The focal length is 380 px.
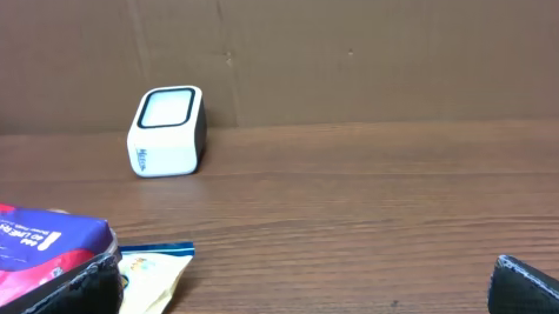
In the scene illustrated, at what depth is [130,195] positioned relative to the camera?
0.497m

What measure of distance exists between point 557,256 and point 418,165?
19.1cm

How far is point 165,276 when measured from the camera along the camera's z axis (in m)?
0.322

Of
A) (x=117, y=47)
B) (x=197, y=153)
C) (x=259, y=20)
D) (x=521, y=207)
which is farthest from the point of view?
(x=117, y=47)

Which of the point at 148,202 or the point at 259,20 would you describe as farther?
the point at 259,20

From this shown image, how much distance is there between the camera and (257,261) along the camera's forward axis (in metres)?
0.366

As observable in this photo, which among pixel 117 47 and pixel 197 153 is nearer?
pixel 197 153

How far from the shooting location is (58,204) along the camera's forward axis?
0.495 meters

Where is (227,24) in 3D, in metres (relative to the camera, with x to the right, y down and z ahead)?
(-0.079, -0.205, 0.584)

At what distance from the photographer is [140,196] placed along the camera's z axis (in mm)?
492

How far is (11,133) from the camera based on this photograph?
29.14 inches

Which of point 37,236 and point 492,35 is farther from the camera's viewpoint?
point 492,35

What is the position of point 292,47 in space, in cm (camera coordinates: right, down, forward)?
(2.1, -17.1, 58.8)

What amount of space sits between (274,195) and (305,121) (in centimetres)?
21.7

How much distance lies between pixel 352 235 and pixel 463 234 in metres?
0.108

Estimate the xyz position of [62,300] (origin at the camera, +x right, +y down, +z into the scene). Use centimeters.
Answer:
(-4.2, 2.8, 7.8)

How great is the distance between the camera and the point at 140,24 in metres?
0.603

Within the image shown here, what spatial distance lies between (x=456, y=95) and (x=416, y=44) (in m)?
0.109

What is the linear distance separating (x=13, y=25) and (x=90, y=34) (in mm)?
129

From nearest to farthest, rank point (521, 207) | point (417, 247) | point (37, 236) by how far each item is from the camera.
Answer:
point (37, 236), point (417, 247), point (521, 207)

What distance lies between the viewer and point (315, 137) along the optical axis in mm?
596

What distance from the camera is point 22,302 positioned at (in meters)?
0.072

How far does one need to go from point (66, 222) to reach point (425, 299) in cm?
27.4
